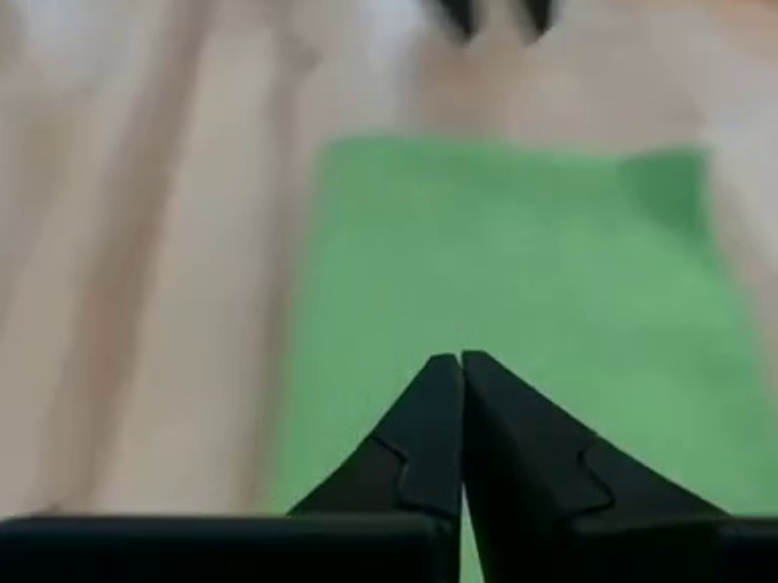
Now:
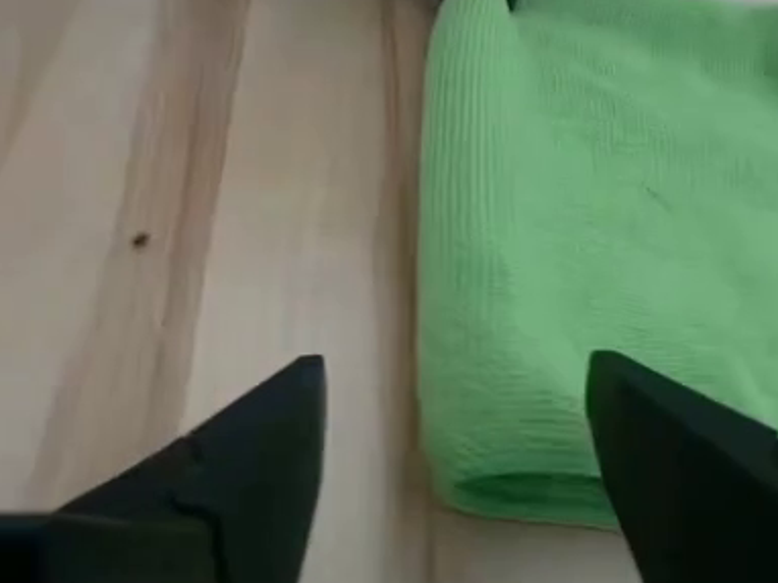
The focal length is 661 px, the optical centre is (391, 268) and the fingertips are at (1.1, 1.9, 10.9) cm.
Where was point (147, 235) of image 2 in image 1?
[55, 505]
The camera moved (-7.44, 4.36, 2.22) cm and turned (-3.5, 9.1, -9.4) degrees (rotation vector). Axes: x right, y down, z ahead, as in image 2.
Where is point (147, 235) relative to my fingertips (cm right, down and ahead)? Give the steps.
Same point in image 1: (55, 505)
Lens distortion: small
Corrected for the turn = (55, 505) rotated by (3.5, -9.1, 9.4) degrees = (-117, 411)
Shift in x = -117 - 147 = -264 px
Pixels from centre = -117 - 391 = -508 px
Depth = (focal length * move right - pixels from centre * move ahead) / shift = (661 * (-7.44) - (-508) * 2.22) / (-264) = (-4917.84 - (-1127.76)) / (-264) = -3790.08 / (-264) = 14.4 cm
Right of the camera = (x - centre x) * depth / focal length = (147 - 391) * 14.4 / 661 = -5.3 cm
Down from the camera = (y - centre y) * depth / focal length = (235 - 268) * 14.4 / 661 = -0.7 cm
From the fingertips = (right, down, depth) - fingertips = (-5.3, -0.7, 14.4) - (1.1, 1.9, 10.9) = (-6.4, -2.6, 3.5) cm
Between the fingers? no
